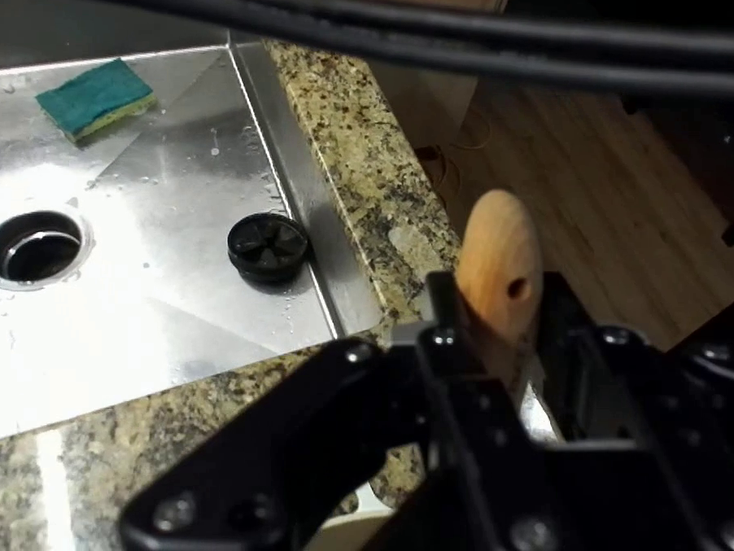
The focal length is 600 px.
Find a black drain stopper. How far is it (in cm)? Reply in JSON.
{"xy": [268, 247], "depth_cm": 63.9}
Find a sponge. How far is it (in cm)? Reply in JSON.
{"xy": [94, 94], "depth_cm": 71.1}
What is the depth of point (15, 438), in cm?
37.9
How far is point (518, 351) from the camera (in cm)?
16.1
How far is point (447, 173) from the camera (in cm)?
172.0
